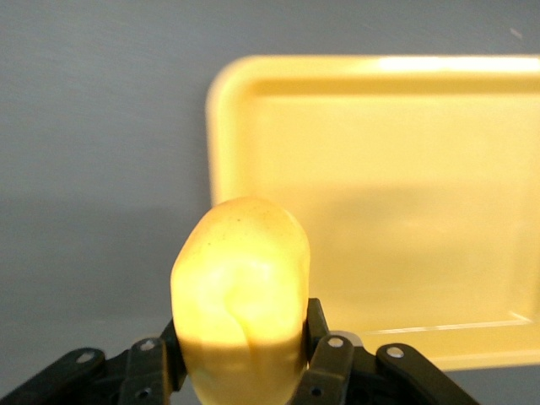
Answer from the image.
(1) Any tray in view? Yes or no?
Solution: yes
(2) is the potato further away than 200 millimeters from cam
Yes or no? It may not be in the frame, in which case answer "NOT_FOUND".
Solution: no
